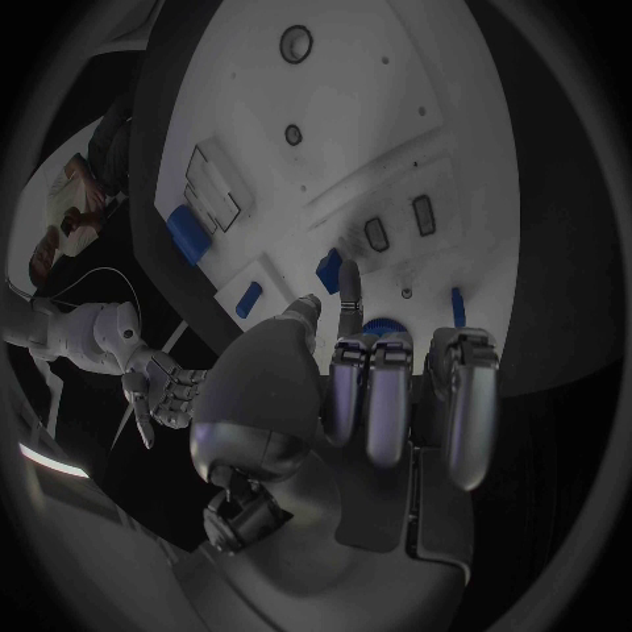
For this image, determine the depth of the spot at pixel (433, 292).
[A] 6.7 cm [B] 3.1 cm [C] 31.0 cm [D] 14.4 cm
-> D
depth of the spot at pixel (270, 227)
[A] 74.2 cm [B] 16.6 cm [C] 35.1 cm [D] 7.8 cm
-> B
Estimate how far from the lens the spot at pixel (213, 238) is.
[A] 32.8 cm [B] 20.3 cm
-> B
What depth does the camera see the spot at pixel (200, 235) at?
[A] 176.8 cm [B] 18.8 cm [C] 39.7 cm [D] 83.8 cm
-> B
